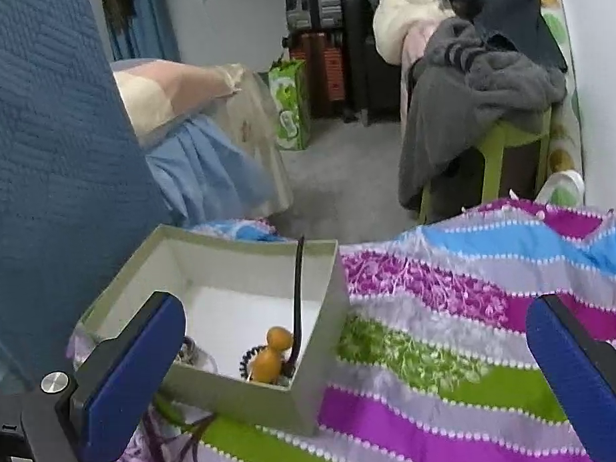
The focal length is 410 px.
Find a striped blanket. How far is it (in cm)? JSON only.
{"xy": [445, 432], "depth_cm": 33.6}
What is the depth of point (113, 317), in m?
0.39
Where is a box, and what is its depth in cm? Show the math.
Pixel: (289, 88)
Endpoints: (287, 60), (290, 149)
Size in the image = √((290 - 287)² + (149 - 60)²) = 89 px
Real size ≈ 37.9 cm
Distance from the camera = focal length · real size / size in the image = 410 · 37.9 / 89 = 174.6 cm
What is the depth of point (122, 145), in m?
0.51
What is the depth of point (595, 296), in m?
0.46
